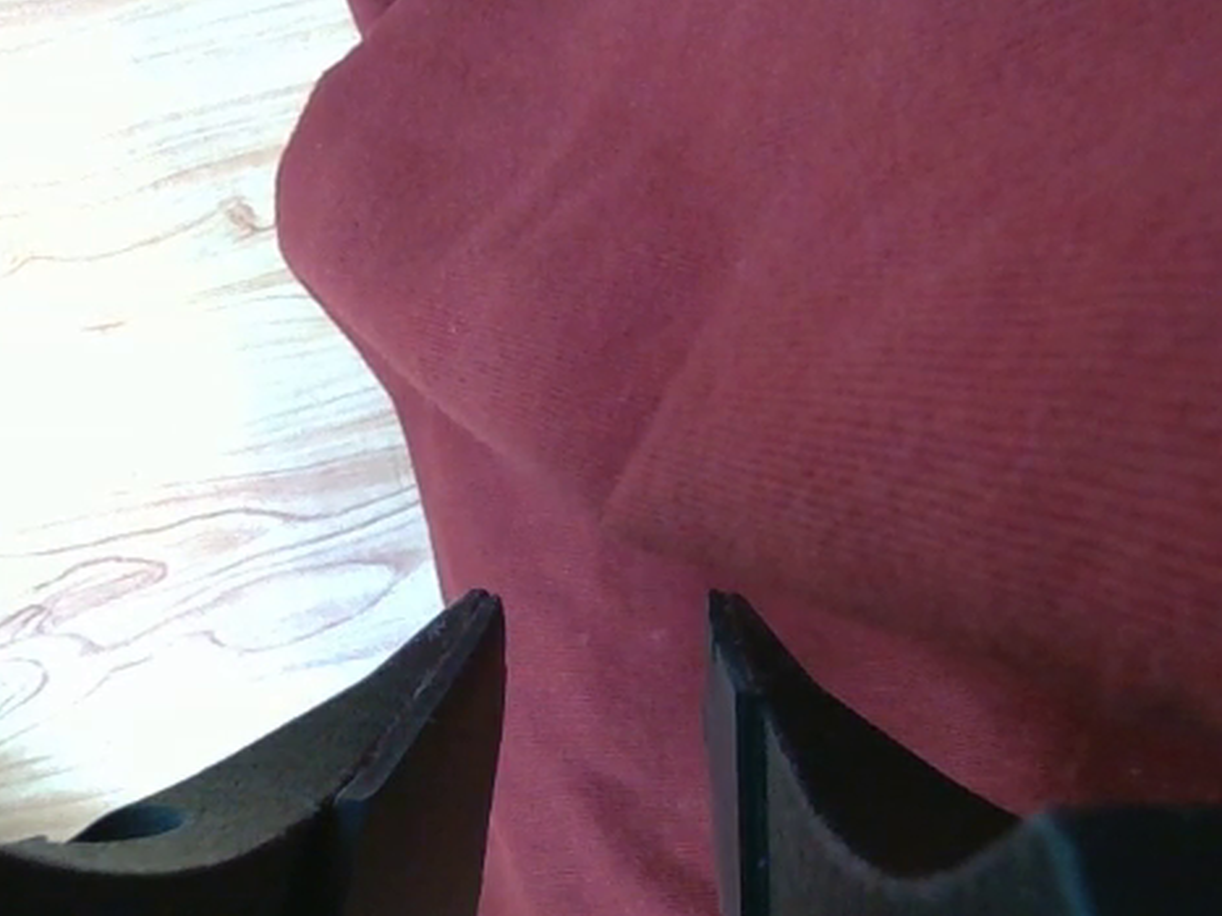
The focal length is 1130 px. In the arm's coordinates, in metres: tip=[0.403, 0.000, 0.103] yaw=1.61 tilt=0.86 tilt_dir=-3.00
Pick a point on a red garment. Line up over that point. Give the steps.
Red garment: at (1045, 255)
Where the gripper would land: (629, 594)
Offset right in the image: about 0.036 m
Offset up in the image: about 0.032 m
Image right, in the arm's axes = (cos(yaw), sin(yaw)) = (cos(1.61), sin(1.61)) = (-0.039, 0.999)
Image up, in the arm's axes = (-sin(yaw), cos(yaw)) = (-0.999, -0.039)
Move = offset right * image right + offset up * image up = 0.036 * (-0.039, 0.999) + 0.032 * (-0.999, -0.039) = (-0.033, 0.035) m
Goal = tip + move = (0.403, 0.000) + (-0.033, 0.035) = (0.370, 0.035) m
Length of the move = sqrt((-0.033)^2 + 0.035^2) = 0.048 m
Lined up before moving (within 0.02 m)? 0.048 >= 0.02, so no
